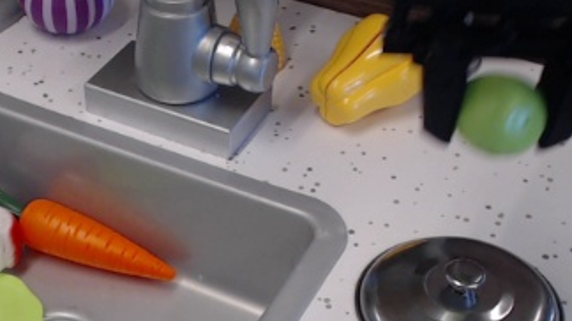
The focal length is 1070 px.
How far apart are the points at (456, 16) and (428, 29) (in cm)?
2.0
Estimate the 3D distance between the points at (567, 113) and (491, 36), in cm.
4.4
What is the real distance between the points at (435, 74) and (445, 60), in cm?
0.8
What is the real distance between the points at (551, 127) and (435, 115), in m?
0.048
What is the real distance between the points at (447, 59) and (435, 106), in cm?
2.4
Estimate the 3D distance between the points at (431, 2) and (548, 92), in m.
0.076
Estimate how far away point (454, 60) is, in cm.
39.7
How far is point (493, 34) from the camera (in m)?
0.405
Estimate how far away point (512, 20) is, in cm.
38.3
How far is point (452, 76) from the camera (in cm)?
40.3
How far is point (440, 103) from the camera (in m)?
0.414
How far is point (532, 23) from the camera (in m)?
0.382
